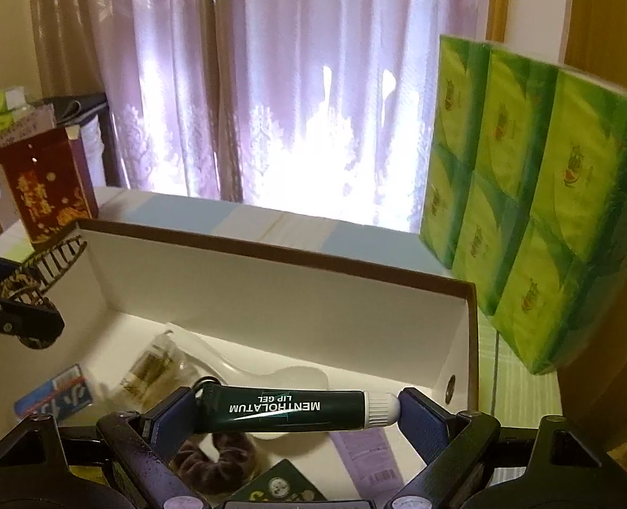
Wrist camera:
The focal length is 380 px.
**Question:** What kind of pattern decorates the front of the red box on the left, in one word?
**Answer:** Floral

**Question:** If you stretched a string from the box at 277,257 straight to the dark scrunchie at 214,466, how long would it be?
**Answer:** 14.7 centimetres.

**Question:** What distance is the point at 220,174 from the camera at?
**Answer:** 145.1 centimetres.

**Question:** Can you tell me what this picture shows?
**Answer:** A gripper holds a dark green lip gel tube over an open white box of small items, with green packs stacked on the table and a bright curtained window behind.

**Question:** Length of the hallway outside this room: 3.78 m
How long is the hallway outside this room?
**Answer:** 3.78 m

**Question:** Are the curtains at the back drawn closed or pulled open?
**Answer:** The curtains are drawn closed.

